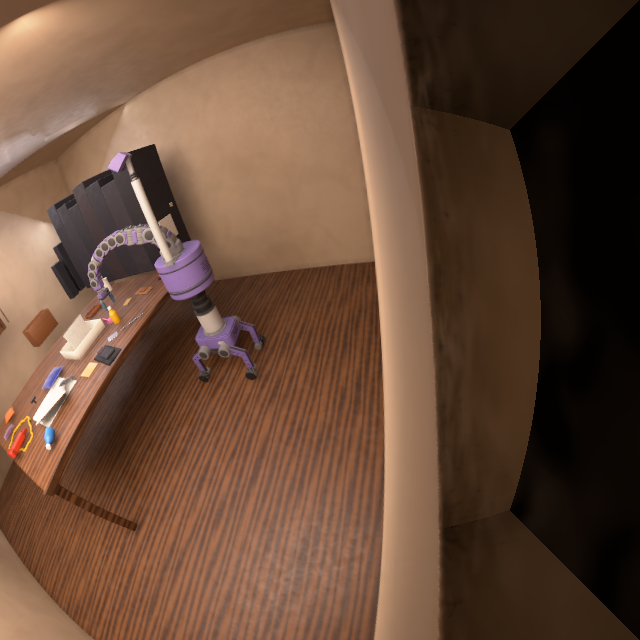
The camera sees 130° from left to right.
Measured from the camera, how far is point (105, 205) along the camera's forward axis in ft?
6.198

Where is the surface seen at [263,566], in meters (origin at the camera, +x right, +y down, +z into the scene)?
(-0.295, 1.286, 1.048)

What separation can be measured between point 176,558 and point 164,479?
1.890ft

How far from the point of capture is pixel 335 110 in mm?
2071

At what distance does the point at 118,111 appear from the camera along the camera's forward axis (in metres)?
2.009

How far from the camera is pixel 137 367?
2.468 m

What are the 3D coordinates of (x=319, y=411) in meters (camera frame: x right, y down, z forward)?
(-0.003, 0.600, 1.778)

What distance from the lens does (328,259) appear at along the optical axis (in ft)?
10.344

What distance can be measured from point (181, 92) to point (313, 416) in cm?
325.5

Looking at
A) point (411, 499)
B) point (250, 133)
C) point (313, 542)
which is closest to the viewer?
point (411, 499)

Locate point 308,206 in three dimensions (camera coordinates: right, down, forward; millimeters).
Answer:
(-119, -1178, 2756)

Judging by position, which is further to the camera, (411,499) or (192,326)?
(192,326)

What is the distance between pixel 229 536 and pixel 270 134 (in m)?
3.193

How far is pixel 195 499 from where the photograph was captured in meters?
1.388

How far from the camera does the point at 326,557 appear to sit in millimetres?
1060

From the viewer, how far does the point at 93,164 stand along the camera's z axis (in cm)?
243.4

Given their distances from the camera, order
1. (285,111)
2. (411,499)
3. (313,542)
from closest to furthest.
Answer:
(411,499), (313,542), (285,111)

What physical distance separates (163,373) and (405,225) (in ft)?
9.138

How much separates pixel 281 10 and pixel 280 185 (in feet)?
5.715

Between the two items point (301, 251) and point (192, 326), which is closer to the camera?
point (192, 326)

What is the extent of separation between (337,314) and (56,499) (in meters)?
3.186

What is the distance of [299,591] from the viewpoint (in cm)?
92.5

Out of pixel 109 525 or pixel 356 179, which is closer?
pixel 109 525
